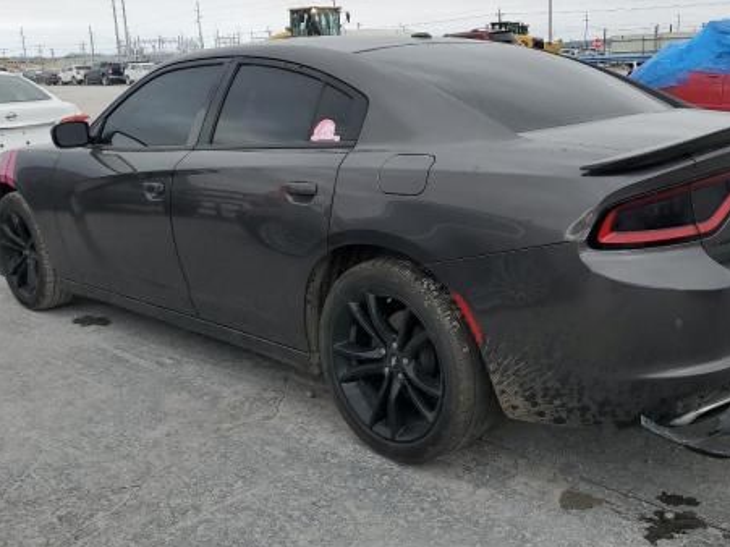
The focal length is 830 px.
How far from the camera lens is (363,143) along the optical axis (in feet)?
9.68

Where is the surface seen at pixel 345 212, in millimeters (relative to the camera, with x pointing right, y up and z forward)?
(-66, 211, 2895)

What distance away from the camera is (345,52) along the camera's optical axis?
325cm

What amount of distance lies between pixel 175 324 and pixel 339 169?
55.5 inches

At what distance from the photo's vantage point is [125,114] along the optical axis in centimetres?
423

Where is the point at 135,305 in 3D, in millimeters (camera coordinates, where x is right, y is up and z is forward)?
(-1127, -154, 4185)

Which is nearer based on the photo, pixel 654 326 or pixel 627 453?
pixel 654 326

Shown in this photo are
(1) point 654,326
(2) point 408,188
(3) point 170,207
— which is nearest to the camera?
(1) point 654,326

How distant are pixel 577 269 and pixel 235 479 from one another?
1460 mm

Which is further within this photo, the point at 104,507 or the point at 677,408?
the point at 104,507

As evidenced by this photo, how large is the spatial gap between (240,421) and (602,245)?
1788mm

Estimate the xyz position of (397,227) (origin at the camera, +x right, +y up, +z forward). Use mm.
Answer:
(107, 152, 2727)

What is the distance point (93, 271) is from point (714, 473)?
124 inches

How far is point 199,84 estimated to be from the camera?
3783mm

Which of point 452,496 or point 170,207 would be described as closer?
point 452,496

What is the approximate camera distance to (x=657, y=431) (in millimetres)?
2366

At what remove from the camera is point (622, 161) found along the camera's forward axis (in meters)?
2.26

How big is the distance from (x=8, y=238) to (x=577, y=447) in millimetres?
3779

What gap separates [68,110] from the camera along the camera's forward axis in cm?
764

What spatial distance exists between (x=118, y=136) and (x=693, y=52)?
10883 mm

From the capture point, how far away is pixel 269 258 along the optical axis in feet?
10.7

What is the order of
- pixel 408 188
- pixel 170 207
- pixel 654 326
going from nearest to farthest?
1. pixel 654 326
2. pixel 408 188
3. pixel 170 207

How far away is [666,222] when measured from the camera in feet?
7.58
